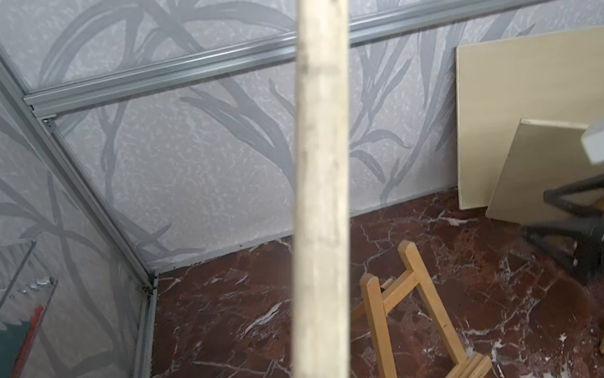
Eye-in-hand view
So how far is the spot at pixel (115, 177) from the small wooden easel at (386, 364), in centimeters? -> 57.9cm.
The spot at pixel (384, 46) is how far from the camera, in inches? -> 26.6in.
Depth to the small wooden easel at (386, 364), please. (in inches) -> 16.5in.
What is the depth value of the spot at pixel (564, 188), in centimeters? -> 38.2cm.
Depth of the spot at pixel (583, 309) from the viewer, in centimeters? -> 58.0cm.
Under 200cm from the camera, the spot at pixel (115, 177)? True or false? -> True.
